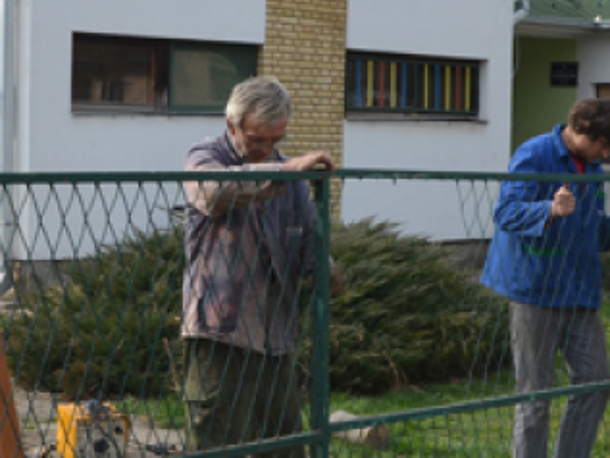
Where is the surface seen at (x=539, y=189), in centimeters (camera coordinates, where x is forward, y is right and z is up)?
(571, 96, 16)

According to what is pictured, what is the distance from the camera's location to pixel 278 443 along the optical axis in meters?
4.71

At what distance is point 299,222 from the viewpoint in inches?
189

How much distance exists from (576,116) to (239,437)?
214 centimetres

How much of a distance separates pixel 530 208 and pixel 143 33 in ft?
30.9

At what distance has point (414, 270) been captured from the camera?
9.76m

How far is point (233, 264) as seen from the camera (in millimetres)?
4619

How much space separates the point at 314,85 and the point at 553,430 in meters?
8.81

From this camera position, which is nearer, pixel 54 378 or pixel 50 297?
pixel 50 297

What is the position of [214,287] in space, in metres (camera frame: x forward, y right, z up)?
(4.62, -0.29, -0.19)

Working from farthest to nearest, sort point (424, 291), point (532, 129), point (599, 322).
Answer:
1. point (532, 129)
2. point (424, 291)
3. point (599, 322)

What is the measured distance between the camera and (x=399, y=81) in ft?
56.0

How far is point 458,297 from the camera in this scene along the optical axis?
977cm

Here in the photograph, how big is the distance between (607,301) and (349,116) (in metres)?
10.1

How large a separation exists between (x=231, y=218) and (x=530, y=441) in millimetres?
1980

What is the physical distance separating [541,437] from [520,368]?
31 centimetres

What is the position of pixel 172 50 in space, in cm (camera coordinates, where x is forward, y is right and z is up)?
(1483, -138, 186)

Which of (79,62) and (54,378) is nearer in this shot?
(54,378)

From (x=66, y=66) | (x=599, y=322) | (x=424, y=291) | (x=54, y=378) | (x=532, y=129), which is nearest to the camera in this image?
(x=599, y=322)

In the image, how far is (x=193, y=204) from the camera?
15.0 feet

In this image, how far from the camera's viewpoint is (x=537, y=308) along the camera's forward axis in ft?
19.2

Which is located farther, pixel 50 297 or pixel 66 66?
pixel 66 66

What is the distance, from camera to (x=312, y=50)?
16022 millimetres
